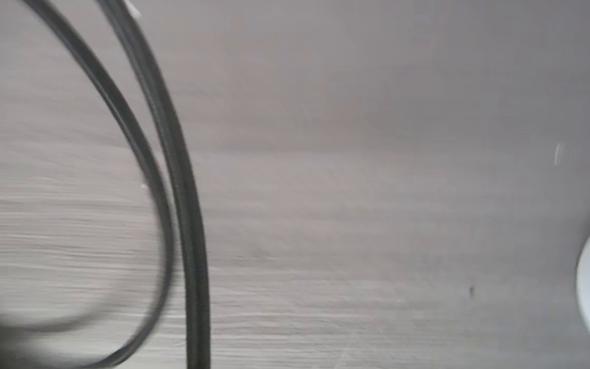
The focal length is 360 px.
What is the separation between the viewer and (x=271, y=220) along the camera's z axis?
23.5 centimetres

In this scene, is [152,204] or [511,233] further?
[511,233]

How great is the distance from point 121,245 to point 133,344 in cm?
6.0

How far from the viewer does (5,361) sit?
0.589ft

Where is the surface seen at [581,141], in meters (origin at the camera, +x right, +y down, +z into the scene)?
(0.188, -0.026, 0.300)

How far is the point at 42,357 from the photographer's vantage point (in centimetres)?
18.7

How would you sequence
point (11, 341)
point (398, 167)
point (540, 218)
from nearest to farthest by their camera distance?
point (11, 341), point (398, 167), point (540, 218)

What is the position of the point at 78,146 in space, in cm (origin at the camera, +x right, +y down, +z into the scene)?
(-14.0, -2.4, 20.6)

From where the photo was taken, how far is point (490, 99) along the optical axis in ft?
0.94

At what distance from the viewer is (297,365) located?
229 millimetres

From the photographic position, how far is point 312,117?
25.0 centimetres

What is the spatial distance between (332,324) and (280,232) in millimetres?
64

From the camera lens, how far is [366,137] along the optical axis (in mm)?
259

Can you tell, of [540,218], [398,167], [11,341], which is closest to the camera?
[11,341]

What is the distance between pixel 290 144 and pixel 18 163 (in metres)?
0.18

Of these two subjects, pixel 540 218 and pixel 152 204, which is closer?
pixel 152 204

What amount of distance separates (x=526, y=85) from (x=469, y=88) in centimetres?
4.0

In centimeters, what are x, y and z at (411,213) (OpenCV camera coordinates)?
(7.3, 1.9, 26.1)

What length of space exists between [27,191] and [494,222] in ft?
1.02

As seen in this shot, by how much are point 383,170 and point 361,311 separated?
0.09m

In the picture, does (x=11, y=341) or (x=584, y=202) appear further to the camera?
(x=584, y=202)

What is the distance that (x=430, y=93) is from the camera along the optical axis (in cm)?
27.5

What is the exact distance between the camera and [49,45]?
208 mm
